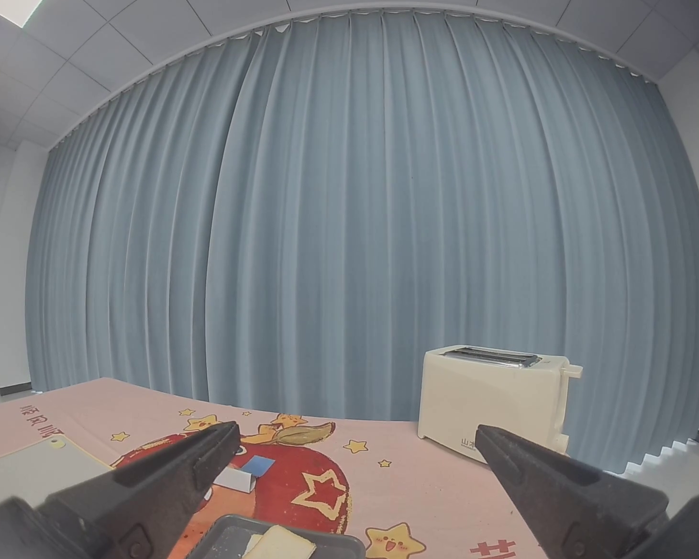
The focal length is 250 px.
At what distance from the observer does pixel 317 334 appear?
0.990m

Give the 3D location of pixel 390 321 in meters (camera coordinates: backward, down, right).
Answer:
(-0.936, 0.160, 0.157)

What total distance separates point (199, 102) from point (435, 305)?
176.1 centimetres

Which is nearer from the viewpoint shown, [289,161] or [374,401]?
[374,401]

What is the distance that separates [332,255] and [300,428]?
2.288ft

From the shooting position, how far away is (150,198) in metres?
1.221

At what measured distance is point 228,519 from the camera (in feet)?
0.575

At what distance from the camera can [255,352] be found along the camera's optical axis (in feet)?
3.329

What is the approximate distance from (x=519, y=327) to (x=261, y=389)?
1.130m

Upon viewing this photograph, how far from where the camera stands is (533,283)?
86.5 centimetres

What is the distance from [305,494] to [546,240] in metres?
1.184

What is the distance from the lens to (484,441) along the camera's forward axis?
76 mm

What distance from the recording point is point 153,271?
1155mm

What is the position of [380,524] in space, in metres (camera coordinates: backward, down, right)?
(-0.189, 0.259, 0.031)

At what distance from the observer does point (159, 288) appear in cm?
114.5

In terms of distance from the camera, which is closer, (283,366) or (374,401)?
(374,401)

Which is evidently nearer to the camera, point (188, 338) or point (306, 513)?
point (306, 513)

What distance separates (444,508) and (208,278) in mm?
1152

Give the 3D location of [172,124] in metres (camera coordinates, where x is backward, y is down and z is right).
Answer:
(-1.216, -0.973, -1.075)

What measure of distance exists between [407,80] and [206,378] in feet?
5.758

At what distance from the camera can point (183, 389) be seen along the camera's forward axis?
1.050 metres
